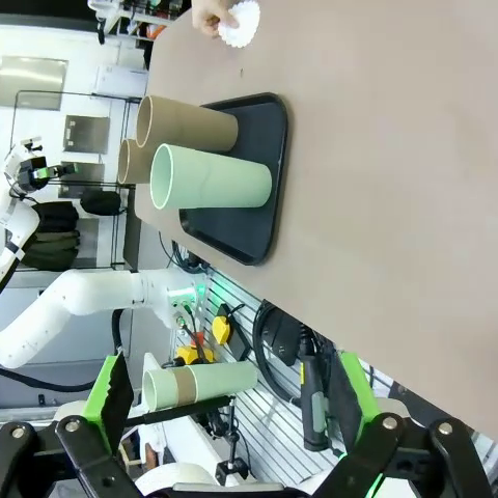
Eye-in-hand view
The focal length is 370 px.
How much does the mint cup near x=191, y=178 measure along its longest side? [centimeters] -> 17.3cm
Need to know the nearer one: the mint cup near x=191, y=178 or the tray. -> the mint cup
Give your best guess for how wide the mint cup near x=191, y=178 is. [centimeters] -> 7.2cm
